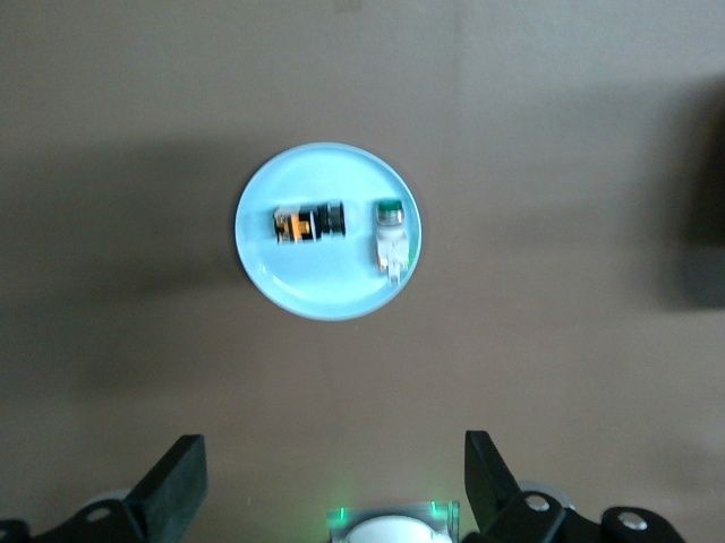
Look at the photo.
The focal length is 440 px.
The estimated depth of the point at (509, 31) from the camera is 38 cm.
As the crow flies, the point at (69, 373) to the point at (509, 31) is 60 cm.
Looking through the camera, the point at (590, 158) is about 43 cm away.
The z-distance from the camera to the point at (624, 278) is 49 cm.
